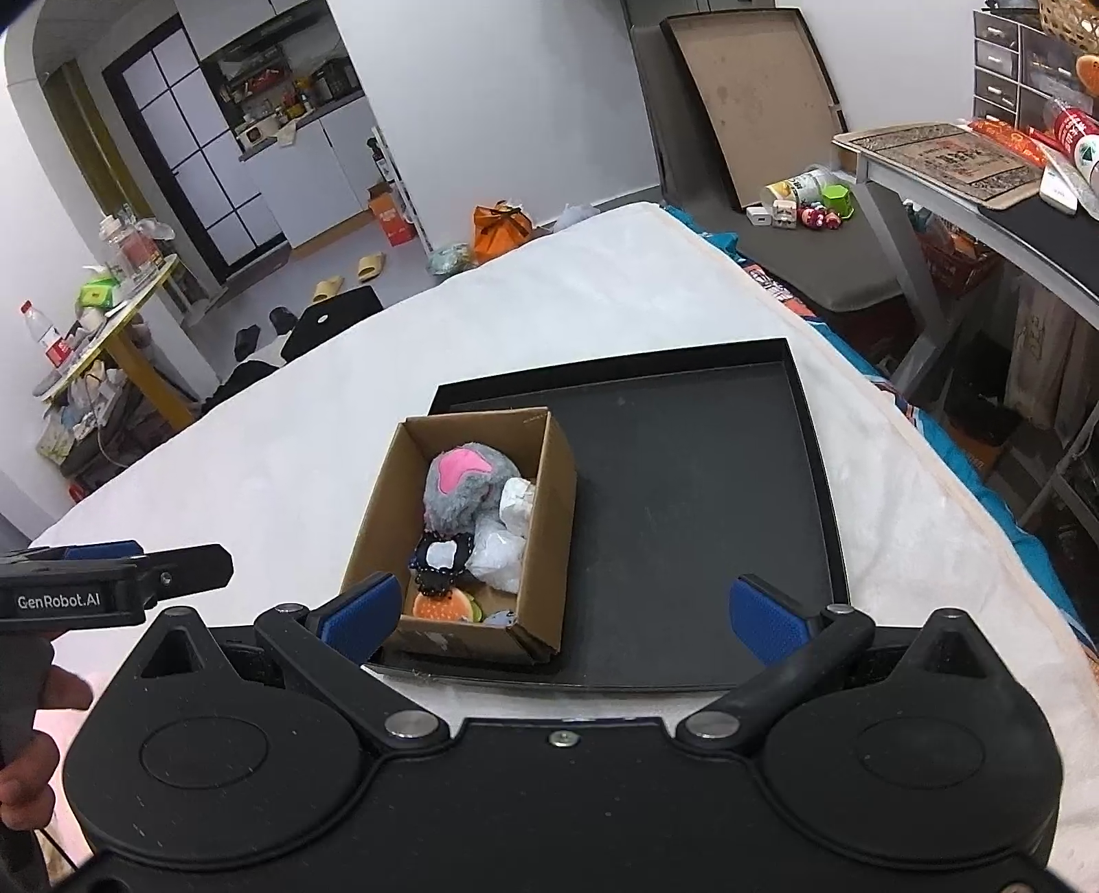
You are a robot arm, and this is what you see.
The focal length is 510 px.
To spot the black tray @ <715, 423> near the end of an edge-to-edge sweep of the photo, should the sweep begin at the right or left edge?
=> left
Which border of the frame, right or left, lies furthest from the black tray @ <715, 423>?
=> left
